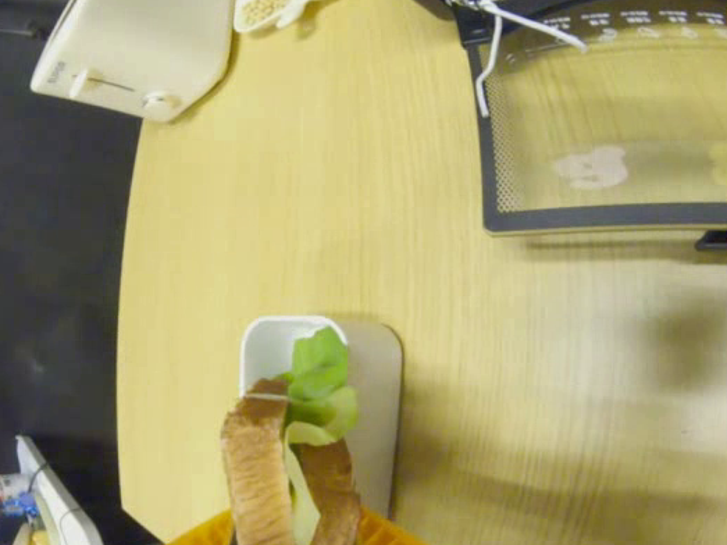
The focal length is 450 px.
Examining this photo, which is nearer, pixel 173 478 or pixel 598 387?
pixel 598 387

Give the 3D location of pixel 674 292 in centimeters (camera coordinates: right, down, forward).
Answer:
(13.3, 0.3, 15.5)

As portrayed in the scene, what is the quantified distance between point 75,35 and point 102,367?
91.0 cm

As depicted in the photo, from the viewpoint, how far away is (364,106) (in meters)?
0.260

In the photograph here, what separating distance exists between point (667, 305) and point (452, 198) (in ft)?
0.391

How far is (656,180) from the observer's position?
0.156 meters

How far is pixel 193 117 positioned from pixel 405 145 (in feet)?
0.832

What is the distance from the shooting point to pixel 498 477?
0.608 feet

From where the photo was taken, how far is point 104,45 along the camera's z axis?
24.8cm

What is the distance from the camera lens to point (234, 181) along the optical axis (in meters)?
0.331

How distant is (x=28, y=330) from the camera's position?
0.764 m

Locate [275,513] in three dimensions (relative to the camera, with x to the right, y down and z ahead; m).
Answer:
(-0.021, 0.072, 0.099)

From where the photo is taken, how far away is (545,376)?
186 millimetres

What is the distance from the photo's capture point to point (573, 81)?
0.181 m

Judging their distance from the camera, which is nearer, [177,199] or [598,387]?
[598,387]

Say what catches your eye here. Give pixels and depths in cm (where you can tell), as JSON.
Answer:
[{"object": "white rectangular tray", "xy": [364, 385]}, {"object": "wooden table", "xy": [337, 177], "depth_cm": 26.7}, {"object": "sandwich", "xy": [292, 510]}]

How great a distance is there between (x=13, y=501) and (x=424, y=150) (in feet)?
3.217

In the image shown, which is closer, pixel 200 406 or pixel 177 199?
pixel 200 406
